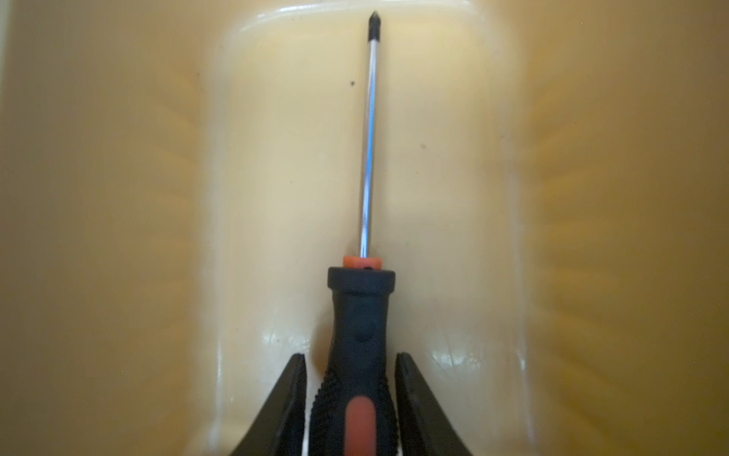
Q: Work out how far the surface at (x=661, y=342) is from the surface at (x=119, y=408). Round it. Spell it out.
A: Sixteen centimetres.
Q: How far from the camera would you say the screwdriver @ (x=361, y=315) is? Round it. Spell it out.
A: Nine centimetres.
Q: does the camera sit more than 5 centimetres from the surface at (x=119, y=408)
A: Yes.
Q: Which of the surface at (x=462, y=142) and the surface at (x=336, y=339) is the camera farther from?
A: The surface at (x=462, y=142).
